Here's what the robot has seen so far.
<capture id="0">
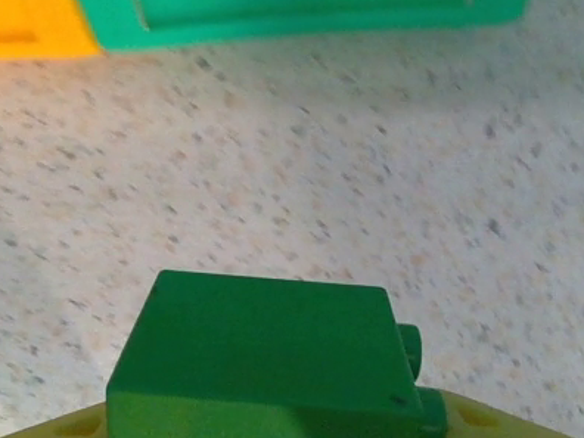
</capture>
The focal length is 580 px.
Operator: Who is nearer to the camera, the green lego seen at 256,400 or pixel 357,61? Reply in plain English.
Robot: From the camera's viewpoint, the closer of the green lego seen at 256,400 and pixel 357,61 is the green lego seen at 256,400.
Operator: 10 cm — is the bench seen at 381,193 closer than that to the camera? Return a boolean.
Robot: False
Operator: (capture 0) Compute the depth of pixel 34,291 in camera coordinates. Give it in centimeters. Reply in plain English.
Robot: The camera sees pixel 34,291 at a depth of 21.2 cm.
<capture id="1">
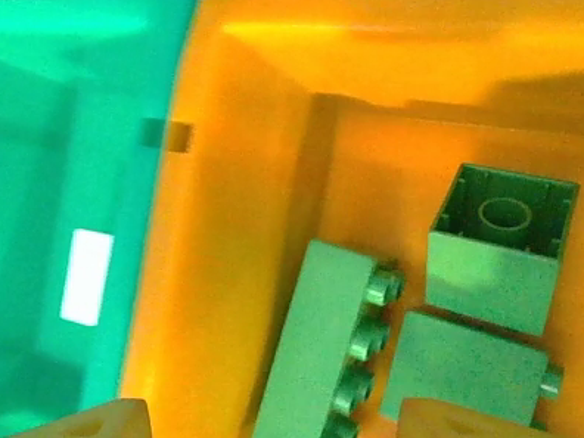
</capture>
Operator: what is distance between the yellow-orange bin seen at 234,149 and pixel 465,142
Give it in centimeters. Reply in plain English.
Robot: Pixel 465,142 lies at a distance from the yellow-orange bin seen at 234,149 of about 7.7 cm.
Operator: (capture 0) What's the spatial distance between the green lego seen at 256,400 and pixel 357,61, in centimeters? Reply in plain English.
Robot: The segment joining the green lego seen at 256,400 and pixel 357,61 has a length of 14.8 cm.
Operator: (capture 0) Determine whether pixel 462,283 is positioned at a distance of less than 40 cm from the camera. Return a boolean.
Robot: True
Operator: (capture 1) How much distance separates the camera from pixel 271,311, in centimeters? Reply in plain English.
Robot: From where the picture was taken, pixel 271,311 is about 17.1 cm away.
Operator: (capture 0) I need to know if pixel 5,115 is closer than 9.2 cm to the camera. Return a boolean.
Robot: False
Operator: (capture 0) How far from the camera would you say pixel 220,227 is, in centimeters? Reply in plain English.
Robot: The estimated depth of pixel 220,227 from the camera is 20.3 cm.
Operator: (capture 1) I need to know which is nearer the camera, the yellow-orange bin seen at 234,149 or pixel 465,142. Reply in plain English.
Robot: Out of the yellow-orange bin seen at 234,149 and pixel 465,142, closest to the camera is the yellow-orange bin seen at 234,149.
